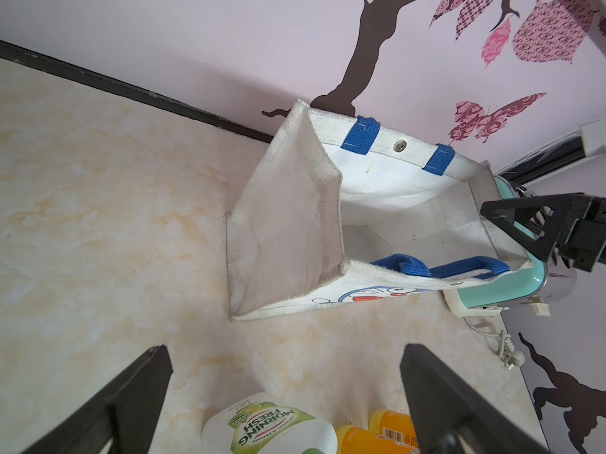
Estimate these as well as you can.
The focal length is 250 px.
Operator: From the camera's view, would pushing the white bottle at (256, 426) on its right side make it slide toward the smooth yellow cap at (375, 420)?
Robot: no
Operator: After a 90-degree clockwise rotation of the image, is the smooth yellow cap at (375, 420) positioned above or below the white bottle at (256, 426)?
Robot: below
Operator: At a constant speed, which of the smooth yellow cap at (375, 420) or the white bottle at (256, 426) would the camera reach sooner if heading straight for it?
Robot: the white bottle
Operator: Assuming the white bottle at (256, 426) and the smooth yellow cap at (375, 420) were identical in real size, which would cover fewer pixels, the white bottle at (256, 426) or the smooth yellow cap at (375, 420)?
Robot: the smooth yellow cap
